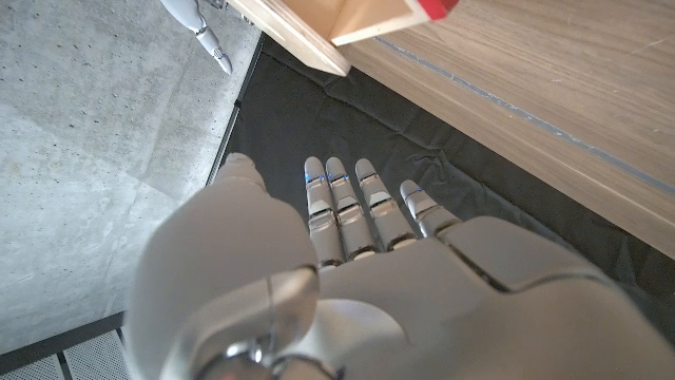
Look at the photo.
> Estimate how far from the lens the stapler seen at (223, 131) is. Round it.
I don't see any stapler in this image.
> At which pixel can you see the worktop, and how far away, in centimeters?
(571, 73), 20 centimetres
